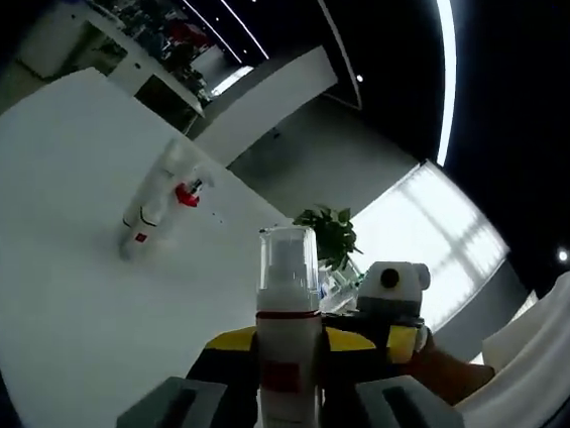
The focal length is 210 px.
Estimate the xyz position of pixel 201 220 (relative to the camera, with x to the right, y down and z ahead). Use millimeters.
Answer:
(-225, 15, 543)

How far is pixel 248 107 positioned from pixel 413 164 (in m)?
2.27

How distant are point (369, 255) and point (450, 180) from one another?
1522 millimetres

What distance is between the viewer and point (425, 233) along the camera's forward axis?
211.3 cm

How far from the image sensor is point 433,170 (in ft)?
7.56

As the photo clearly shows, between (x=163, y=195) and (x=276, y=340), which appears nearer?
(x=276, y=340)

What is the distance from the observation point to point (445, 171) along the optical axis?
7.263ft

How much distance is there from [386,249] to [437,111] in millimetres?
1807

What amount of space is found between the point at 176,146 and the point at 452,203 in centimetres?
287.1

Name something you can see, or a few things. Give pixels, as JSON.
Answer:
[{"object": "white table", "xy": [67, 279]}]

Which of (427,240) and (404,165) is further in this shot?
(404,165)

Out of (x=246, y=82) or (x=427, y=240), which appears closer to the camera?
(x=427, y=240)

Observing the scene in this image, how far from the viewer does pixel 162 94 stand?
2398mm

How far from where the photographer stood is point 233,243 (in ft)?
2.01

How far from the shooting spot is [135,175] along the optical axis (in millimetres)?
401

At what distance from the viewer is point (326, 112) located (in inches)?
132.70

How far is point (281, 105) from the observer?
259.7cm

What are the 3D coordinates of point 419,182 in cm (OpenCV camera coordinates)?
(173.0, -44.5, 235.1)
